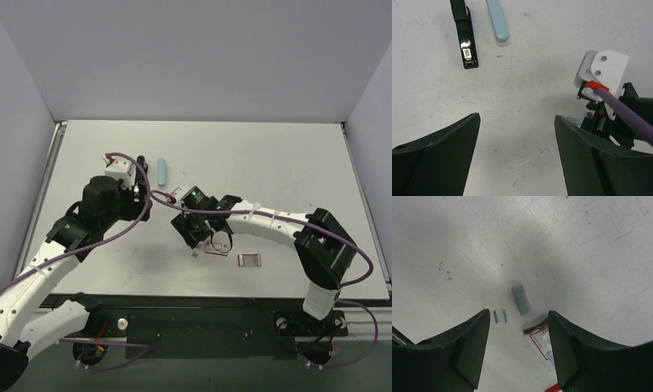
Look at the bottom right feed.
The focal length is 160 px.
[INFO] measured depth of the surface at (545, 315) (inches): 8
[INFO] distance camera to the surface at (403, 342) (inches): 9
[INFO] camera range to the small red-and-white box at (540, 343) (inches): 8
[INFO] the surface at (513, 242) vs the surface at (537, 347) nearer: surface at (513, 242)
